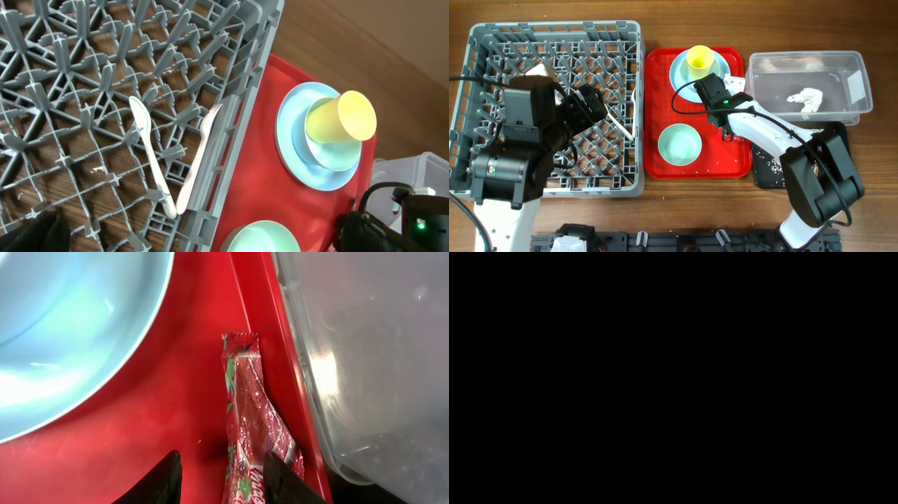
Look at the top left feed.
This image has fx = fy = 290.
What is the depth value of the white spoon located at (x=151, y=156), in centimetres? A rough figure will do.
Roughly 35 cm
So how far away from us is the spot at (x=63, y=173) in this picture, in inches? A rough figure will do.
Roughly 13 in
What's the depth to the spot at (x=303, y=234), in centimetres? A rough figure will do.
Roughly 46 cm
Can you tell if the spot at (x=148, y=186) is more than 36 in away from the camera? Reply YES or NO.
NO
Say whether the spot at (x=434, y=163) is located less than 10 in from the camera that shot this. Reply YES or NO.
NO
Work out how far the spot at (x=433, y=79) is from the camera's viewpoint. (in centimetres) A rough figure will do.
Roughly 70 cm
